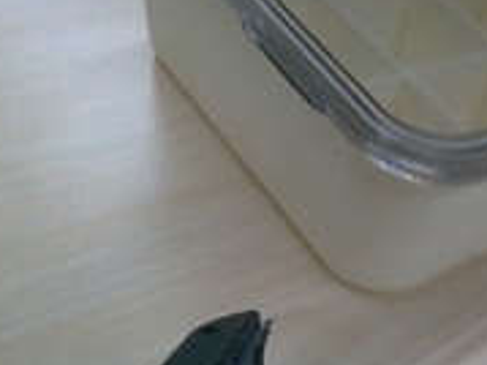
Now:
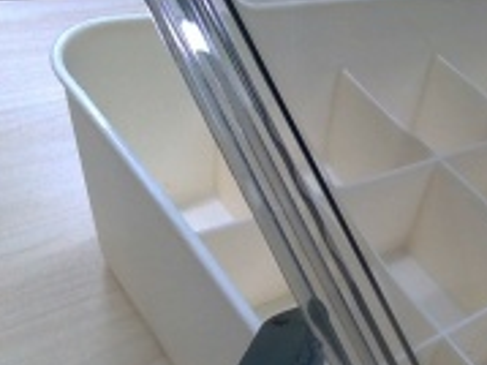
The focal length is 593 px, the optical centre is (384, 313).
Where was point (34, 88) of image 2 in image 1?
out of view
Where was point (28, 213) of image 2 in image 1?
[95, 22]
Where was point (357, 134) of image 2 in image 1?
out of view
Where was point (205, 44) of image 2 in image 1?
out of view
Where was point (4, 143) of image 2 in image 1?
out of view
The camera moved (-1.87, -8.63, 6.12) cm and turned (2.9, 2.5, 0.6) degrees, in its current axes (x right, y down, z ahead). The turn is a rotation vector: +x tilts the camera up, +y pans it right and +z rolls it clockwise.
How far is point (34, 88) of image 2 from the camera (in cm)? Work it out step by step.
In image 1: out of view, so can't triangulate
Depth by eye ≈ 26.2 cm
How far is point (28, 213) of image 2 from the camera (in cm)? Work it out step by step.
In image 1: (95, 22)
Lens distortion: small
With the camera's turn undone = (95, 22) rotated by (-2.9, -2.5, -0.6) degrees = (67, 56)
Shift in y = 56 - 213 = -157 px
Pixels from centre = 56 - 313 = -257 px
Depth = (focal length × move down - pixels from centre × move ahead) / shift = (593 × (-8.63) - (-257) × 6.12) / (-157) = (-5117.59 - (-1572.84)) / (-157) = -3544.75 / (-157) = 22.6 cm
